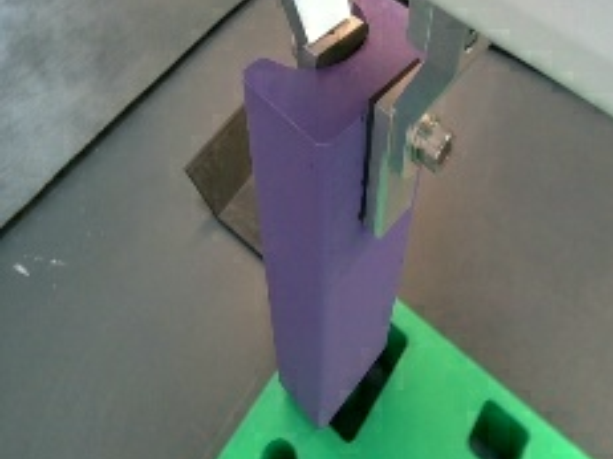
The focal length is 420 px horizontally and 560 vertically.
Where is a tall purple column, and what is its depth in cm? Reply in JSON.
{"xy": [333, 285], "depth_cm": 15.8}
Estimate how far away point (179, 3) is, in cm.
45.7
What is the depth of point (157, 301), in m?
0.334
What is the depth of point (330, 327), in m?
0.172
